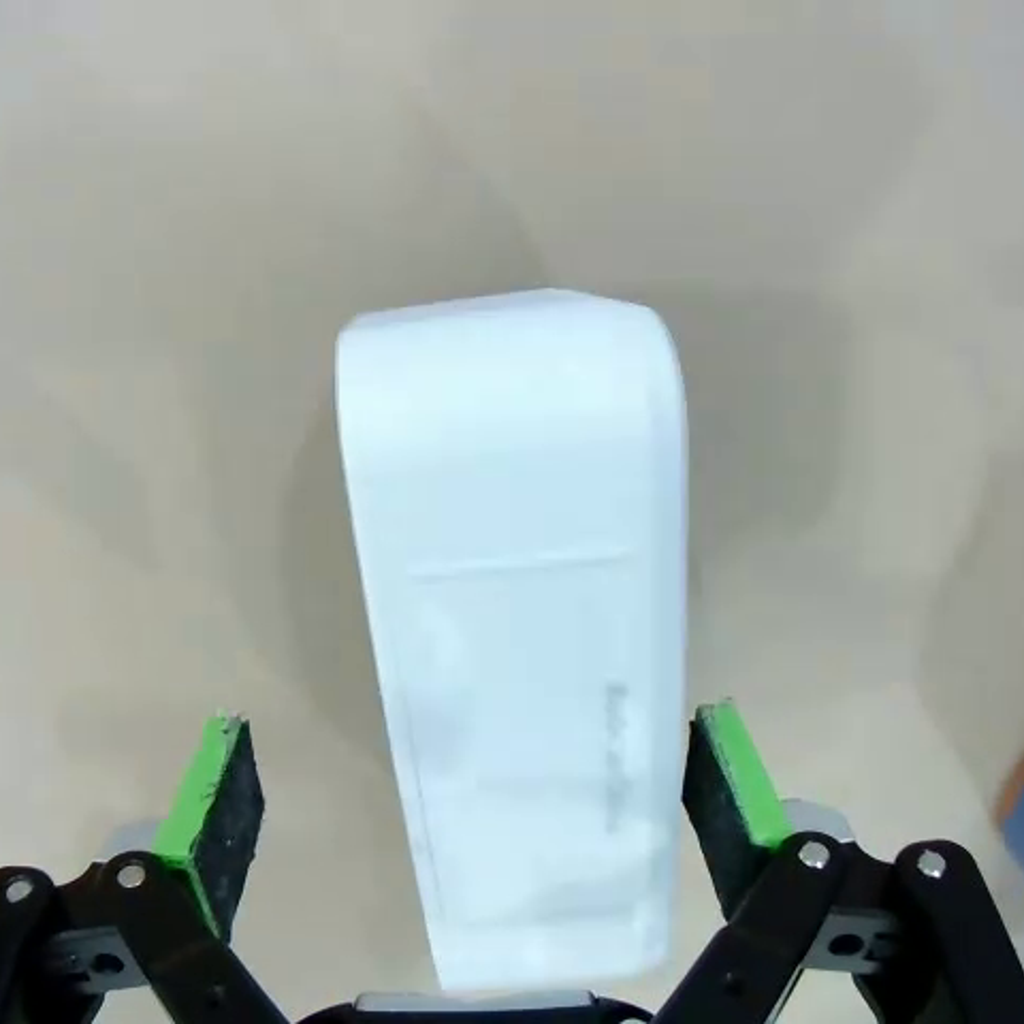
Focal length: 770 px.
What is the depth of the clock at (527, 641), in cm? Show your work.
True size ≈ 4.7 cm
Edges: (374, 653), (685, 629)
Apparent size = √((685 − 374)² + (653 − 629)²) = 312 px
Distance from the camera = focal length × true size / apparent size = 770 × 4.7 / 312 = 11.6 cm
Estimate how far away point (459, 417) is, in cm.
10.0
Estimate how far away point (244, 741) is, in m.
0.134
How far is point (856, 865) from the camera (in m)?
0.094
